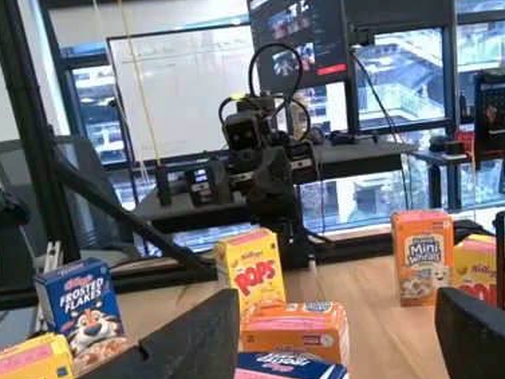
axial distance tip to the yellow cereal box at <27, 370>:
0.150 meters
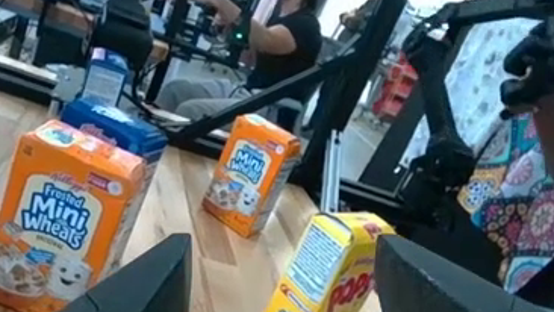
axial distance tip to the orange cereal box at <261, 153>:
0.434 meters
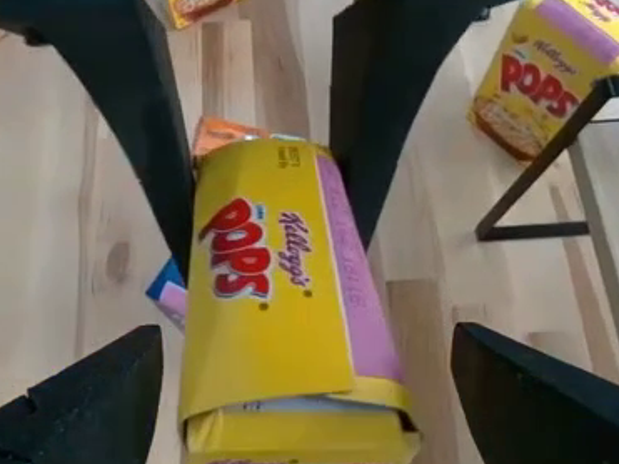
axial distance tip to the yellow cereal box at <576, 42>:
0.243 meters
